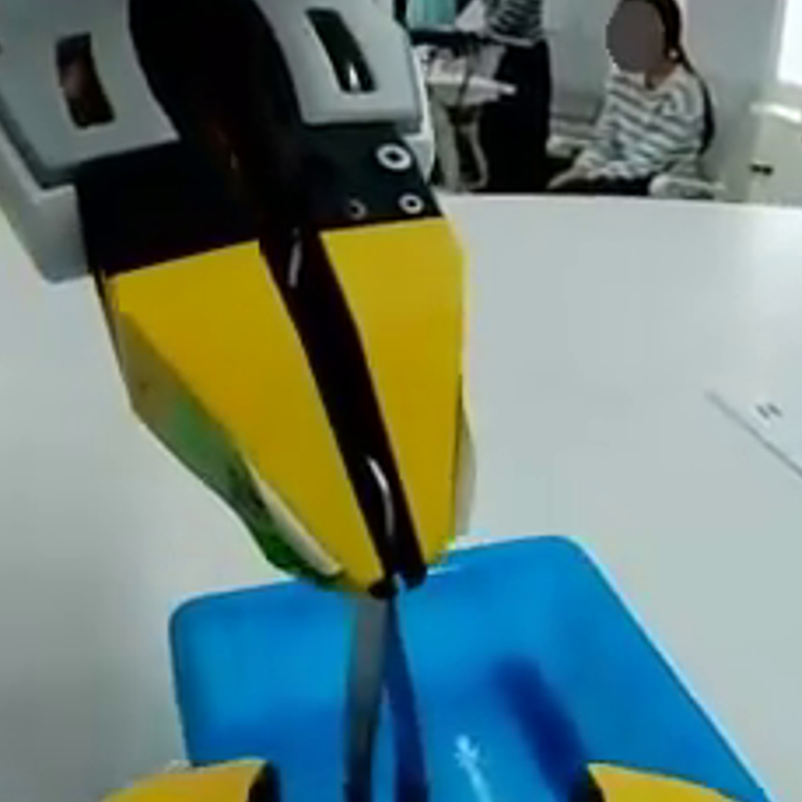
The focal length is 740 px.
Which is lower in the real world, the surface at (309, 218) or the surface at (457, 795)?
the surface at (457, 795)

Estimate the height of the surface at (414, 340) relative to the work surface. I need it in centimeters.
~15 cm

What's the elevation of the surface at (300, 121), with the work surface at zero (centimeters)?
~18 cm

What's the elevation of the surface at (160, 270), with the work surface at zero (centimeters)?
~16 cm

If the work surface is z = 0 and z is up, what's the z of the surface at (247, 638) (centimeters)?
~4 cm

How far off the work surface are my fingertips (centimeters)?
~8 cm

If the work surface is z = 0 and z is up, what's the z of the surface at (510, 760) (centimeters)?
~0 cm

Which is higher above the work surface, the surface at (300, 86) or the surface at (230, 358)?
the surface at (300, 86)

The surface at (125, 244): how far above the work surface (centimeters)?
~17 cm

